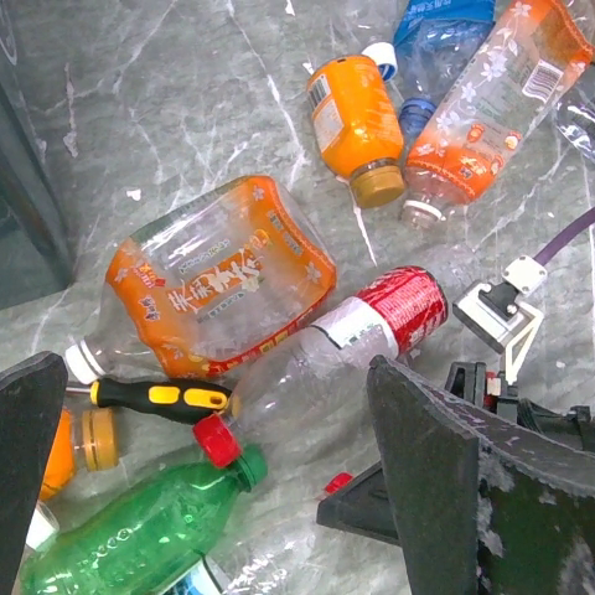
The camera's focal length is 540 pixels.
1. Along the image's horizontal, which way should someone push the green bottle at <127, 554> to move it toward the red cap at <221, 446>, left or right?
right
2. Knock the red cap at <221, 446> into the green bottle at <127, 554>: which way does the green bottle at <127, 554> go on camera, left or right?
left
3. If this image loads line by line from the bottom up, which of the red cap at <221, 446> or the green bottle at <127, 554> appears on screen first?
the green bottle
